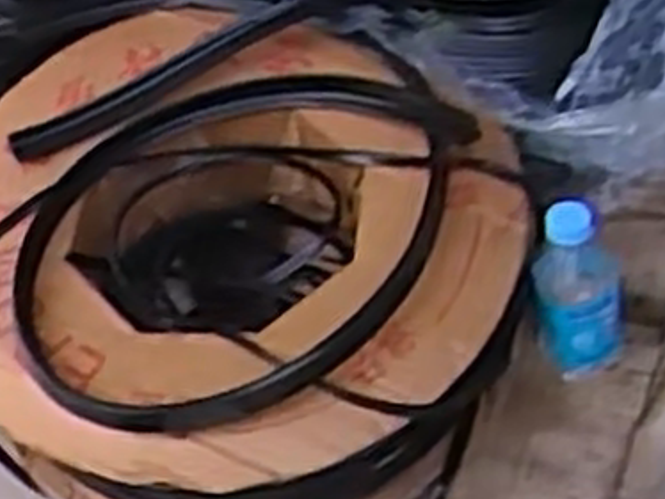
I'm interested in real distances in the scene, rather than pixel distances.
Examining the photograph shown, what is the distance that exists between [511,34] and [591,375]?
29.5cm

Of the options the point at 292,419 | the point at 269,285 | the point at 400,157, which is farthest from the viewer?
the point at 269,285

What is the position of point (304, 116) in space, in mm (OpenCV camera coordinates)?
(-22, -105, 1092)

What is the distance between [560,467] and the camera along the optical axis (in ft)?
3.411

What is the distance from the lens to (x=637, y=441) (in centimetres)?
104.9

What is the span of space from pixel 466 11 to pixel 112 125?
319mm

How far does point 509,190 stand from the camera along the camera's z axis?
1.034 meters

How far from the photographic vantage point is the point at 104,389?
967 millimetres

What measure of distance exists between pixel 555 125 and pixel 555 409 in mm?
215

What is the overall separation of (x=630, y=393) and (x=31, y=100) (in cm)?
53.4

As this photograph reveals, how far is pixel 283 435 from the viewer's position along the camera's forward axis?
0.939m

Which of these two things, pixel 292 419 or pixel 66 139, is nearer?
pixel 292 419

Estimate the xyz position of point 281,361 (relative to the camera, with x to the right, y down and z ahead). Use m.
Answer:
(-0.035, 0.077, 0.954)

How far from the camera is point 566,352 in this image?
1054 millimetres

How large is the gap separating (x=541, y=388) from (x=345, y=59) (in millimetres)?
297

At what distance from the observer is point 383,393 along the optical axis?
3.106ft

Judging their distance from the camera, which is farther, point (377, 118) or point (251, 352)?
point (377, 118)

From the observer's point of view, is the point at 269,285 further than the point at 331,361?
Yes

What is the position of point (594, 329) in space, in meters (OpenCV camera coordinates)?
(0.192, 0.059, 1.043)

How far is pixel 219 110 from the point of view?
1112 mm

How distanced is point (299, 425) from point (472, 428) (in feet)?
0.537

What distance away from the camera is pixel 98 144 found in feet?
3.626

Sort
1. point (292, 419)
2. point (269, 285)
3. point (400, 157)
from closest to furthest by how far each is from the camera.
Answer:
point (292, 419)
point (400, 157)
point (269, 285)
